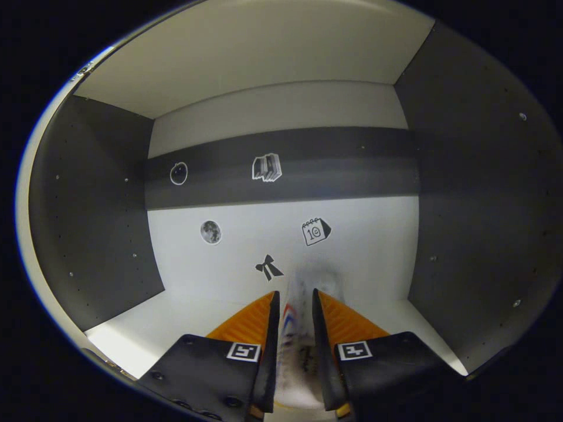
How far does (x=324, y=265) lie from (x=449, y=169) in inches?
8.66

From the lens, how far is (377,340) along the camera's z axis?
2.36 inches

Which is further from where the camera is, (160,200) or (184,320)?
(160,200)

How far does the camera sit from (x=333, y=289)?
9.82 inches

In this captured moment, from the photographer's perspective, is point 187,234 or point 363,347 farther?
point 187,234

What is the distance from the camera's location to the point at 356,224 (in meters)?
0.238

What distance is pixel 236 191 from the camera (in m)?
0.265

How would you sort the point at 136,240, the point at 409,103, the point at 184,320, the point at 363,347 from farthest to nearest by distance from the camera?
the point at 136,240, the point at 184,320, the point at 409,103, the point at 363,347

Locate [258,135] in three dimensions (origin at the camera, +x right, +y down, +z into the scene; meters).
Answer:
(-0.036, -0.127, 0.254)

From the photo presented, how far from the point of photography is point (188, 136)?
0.904 feet

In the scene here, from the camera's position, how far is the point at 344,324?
0.088 m

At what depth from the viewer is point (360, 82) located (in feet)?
0.712

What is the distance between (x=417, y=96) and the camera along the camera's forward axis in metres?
0.154

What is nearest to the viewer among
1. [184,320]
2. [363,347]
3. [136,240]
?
[363,347]

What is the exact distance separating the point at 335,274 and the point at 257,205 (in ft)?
0.525

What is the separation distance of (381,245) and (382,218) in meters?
0.045

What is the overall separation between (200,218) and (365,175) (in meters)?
0.259

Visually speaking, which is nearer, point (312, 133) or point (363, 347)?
point (363, 347)

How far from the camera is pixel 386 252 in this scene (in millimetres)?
233

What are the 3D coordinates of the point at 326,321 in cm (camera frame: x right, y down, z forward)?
(2.7, 7.8, 9.5)

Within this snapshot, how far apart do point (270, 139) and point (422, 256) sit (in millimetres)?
295

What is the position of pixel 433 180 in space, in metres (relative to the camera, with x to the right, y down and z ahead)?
(0.192, -0.047, 0.177)

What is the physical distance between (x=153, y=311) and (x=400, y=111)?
1.855 feet
